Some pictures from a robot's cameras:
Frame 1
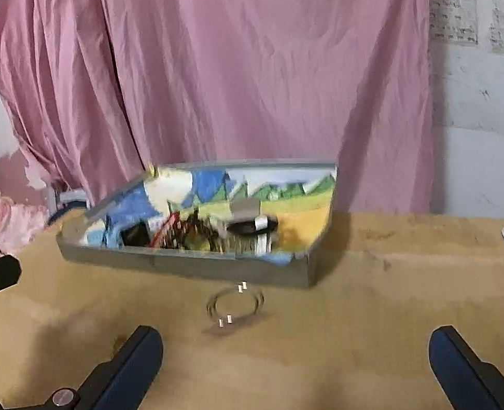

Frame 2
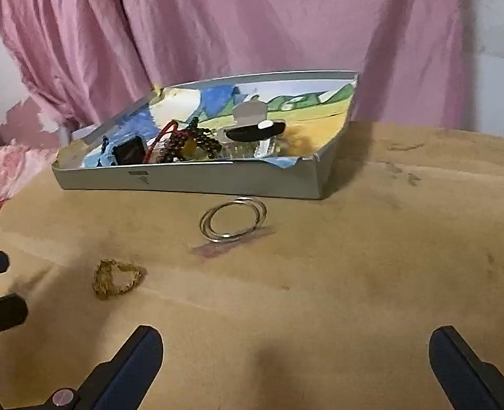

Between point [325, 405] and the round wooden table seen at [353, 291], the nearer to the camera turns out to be point [325, 405].
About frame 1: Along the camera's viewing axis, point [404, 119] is 30 in out.
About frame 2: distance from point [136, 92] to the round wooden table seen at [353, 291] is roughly 37 in
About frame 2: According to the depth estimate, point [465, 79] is 27 in from the camera.
